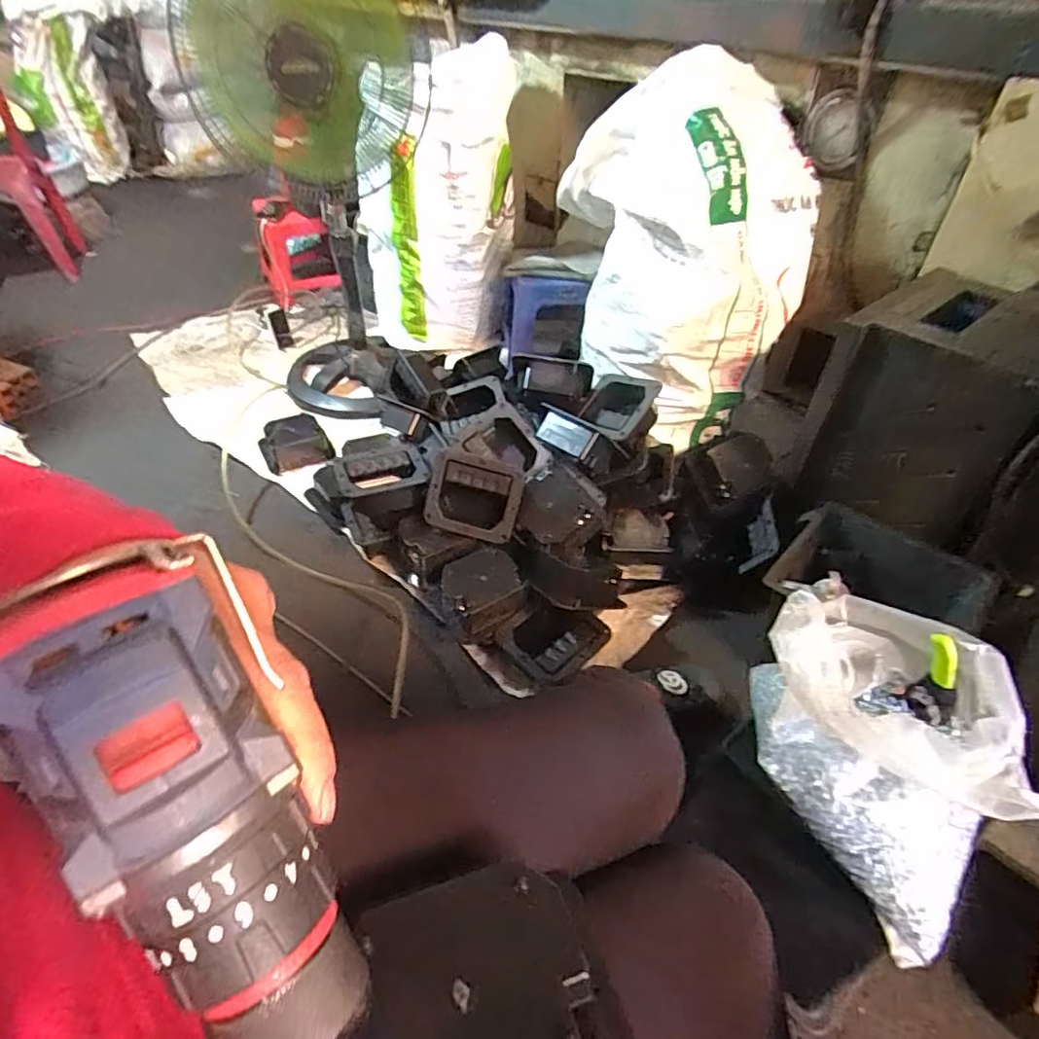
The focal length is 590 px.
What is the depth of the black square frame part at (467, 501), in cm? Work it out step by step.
Opposite edges: (430, 482), (519, 509)
Actual size: about 15.4 cm
Size in pixels = sqrt((519 - 430)^2 + (509 - 482)^2) = 93 px
Distance from the camera = focal length * actual size / size in pixels = 590 * 15.4 / 93 = 97.7 cm
